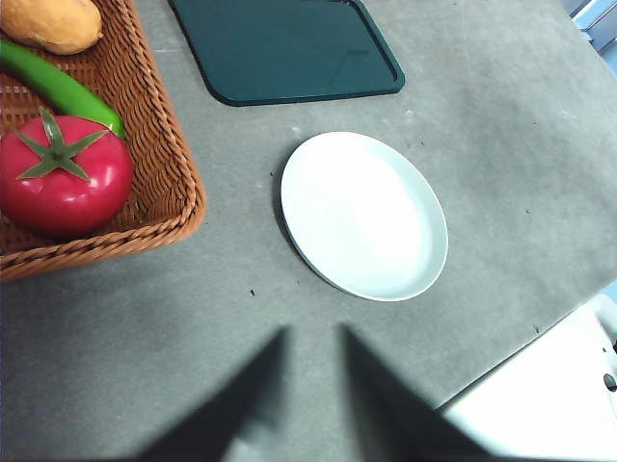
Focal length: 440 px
How far must the jaws travel forward to reach the level of the basket at (164, 164)?
The remaining forward travel before the fingers are even with the basket at (164, 164) is 21.5 cm.
Shift needed to aim at the basket at (164, 164), excluding any forward motion?
To center the basket at (164, 164) on the tool axis, the gripper moves 11.2 cm to the left and 0.4 cm up.
